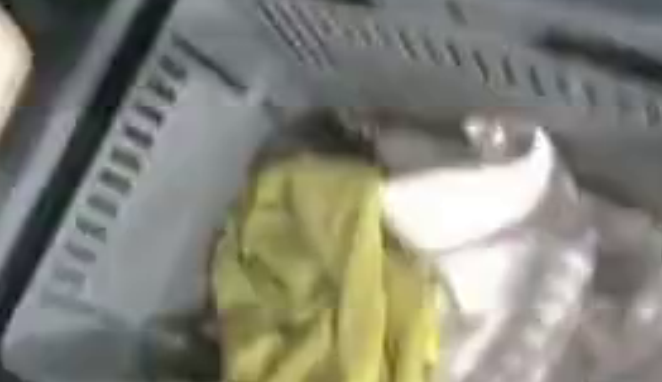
pixel (150, 178) vs pixel (476, 266) closest ... Pixel (476, 266)
farther target (pixel (415, 282), pixel (344, 104)) ... Pixel (344, 104)
distance camera to pixel (296, 79) ... 48.2 centimeters
measured distance pixel (289, 44) to pixel (476, 266) ... 16.3 centimeters
estimated depth of pixel (289, 44) ... 45.0 centimeters
measured depth of pixel (104, 173) ... 45.9 centimeters
pixel (344, 104) to pixel (150, 178) straight line ... 11.6 centimeters
spatial distance pixel (104, 173) to pixel (415, 282) ... 18.7 centimeters
